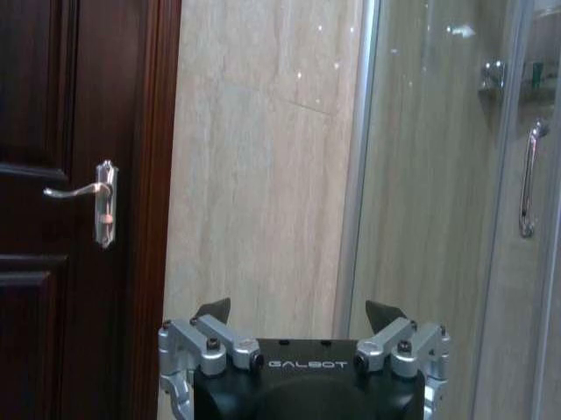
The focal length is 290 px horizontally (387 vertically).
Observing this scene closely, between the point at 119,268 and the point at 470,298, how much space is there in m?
0.746

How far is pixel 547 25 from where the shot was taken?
19.78 inches

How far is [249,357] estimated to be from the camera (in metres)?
0.122

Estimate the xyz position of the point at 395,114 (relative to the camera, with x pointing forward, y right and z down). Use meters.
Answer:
(0.749, 0.286, -0.188)

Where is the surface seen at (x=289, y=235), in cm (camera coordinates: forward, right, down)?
(76.0, 0.8, 5.2)

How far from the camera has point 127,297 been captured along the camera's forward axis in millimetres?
606

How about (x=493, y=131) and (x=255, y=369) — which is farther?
(x=493, y=131)

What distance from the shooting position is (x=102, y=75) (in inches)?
23.69

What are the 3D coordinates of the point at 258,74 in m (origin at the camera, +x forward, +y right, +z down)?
(0.686, -0.069, -0.244)

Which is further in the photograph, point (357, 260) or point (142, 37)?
point (357, 260)

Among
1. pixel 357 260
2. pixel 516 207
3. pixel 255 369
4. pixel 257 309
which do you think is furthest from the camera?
pixel 357 260

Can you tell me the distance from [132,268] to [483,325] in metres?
0.701

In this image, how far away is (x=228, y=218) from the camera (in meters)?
0.672

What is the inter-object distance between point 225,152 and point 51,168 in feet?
1.156

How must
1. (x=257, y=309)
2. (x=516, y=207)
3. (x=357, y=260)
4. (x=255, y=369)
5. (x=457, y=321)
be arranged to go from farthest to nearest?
(x=357, y=260) → (x=257, y=309) → (x=457, y=321) → (x=516, y=207) → (x=255, y=369)

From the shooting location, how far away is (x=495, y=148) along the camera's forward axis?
1.798ft

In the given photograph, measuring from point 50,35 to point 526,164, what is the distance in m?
0.922

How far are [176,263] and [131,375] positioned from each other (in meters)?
0.191

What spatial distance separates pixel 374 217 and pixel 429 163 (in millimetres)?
177

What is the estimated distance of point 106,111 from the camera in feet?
2.000

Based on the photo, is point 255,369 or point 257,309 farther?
point 257,309

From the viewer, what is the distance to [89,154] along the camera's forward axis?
60.2cm

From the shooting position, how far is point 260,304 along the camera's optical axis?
2.403 feet
